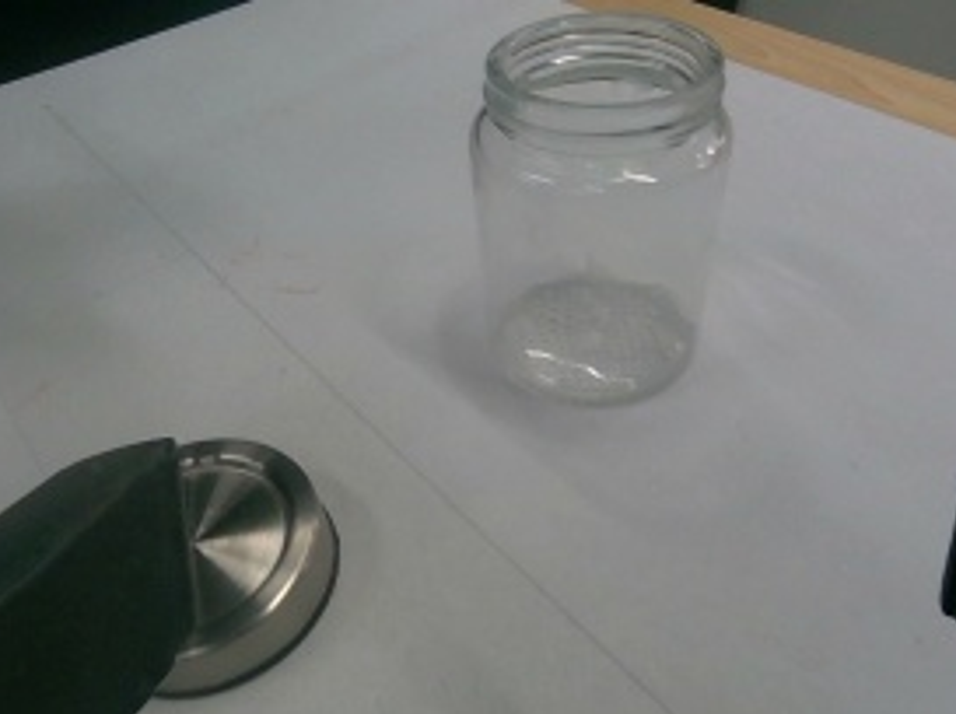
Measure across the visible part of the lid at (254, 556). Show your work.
Physical span: about 6.7 cm
Opposite edges: (242, 678), (265, 445)
Span in pixels = sqrt((265 - 242)^2 + (678 - 445)^2) = 234 px
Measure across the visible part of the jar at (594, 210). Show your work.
Physical span: about 7.3 cm
Opposite edges: (478, 210), (719, 210)
Span in pixels = 719 - 478 = 241 px
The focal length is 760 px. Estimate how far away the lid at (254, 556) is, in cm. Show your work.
Distance from the camera = focal length * physical span / span in pixels = 760 * 6.7 / 234 = 21.8 cm
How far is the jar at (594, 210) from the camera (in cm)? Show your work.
Distance from the camera = focal length * physical span / span in pixels = 760 * 7.3 / 241 = 23.0 cm
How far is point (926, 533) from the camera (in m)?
0.217
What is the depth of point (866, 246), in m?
0.309
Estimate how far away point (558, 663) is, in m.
0.198
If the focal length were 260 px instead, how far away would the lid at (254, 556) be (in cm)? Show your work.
Distance from the camera = focal length * physical span / span in pixels = 260 * 6.7 / 234 = 7.4 cm
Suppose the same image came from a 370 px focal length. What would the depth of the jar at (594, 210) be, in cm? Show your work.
Distance from the camera = focal length * physical span / span in pixels = 370 * 7.3 / 241 = 11.2 cm
